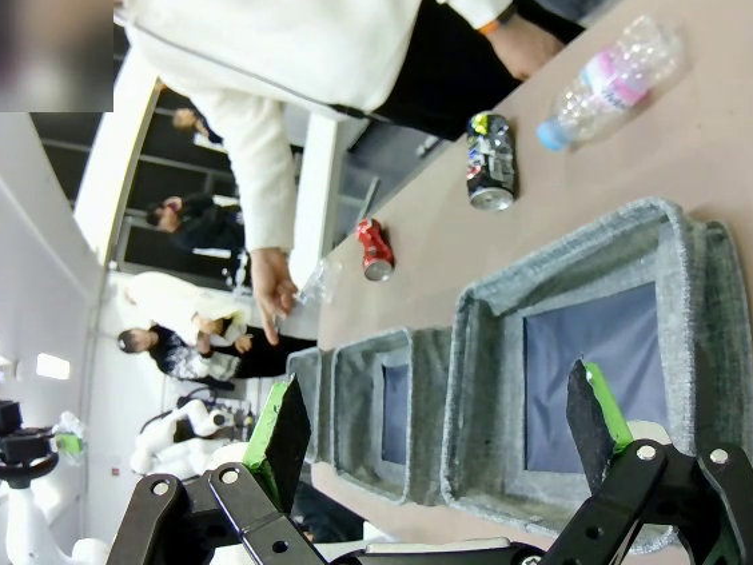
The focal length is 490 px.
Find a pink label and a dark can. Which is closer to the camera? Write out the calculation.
Pink label: pixel (617, 94), depth ≈ 37.7 cm
Dark can: pixel (490, 136), depth ≈ 57.0 cm
Depths: 37.7 < 57.0
Answer: pink label
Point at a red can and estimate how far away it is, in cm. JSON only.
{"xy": [377, 250], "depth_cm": 87.0}
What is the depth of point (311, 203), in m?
2.479
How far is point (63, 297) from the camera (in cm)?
359.0
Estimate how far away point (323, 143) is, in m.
2.492
